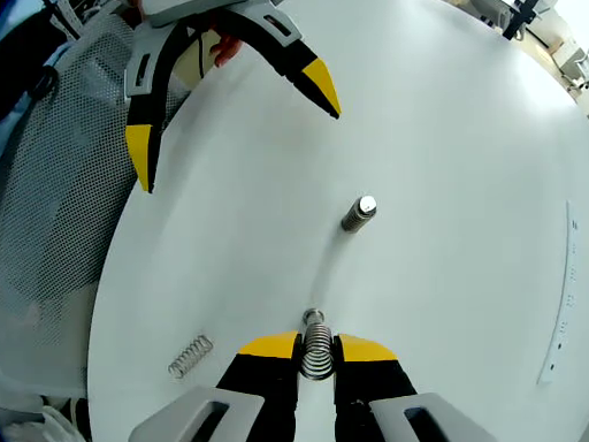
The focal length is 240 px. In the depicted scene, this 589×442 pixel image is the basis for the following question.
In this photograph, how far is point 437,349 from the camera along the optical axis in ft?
0.578

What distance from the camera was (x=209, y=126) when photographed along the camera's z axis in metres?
0.231

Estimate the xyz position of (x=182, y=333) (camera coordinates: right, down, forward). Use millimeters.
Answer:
(-101, 100, 186)

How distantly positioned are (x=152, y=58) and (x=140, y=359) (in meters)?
0.262

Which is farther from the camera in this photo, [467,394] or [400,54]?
[400,54]

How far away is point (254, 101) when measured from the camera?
0.778ft

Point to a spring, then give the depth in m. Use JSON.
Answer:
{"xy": [316, 350], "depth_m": 0.094}

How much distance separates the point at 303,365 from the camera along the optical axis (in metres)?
0.088

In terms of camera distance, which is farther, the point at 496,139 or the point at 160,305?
the point at 496,139

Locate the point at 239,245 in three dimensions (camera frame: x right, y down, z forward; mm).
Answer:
(-46, 21, 203)

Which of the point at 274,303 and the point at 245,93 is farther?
the point at 245,93

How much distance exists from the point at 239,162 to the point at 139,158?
10.0cm

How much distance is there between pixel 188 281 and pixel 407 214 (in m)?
0.206

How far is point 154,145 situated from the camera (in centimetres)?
14.7

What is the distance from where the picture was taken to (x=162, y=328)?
0.186 m

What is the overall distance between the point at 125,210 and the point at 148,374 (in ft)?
0.555

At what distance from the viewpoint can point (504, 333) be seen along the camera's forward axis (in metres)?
0.173

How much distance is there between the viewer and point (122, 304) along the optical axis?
0.626 feet
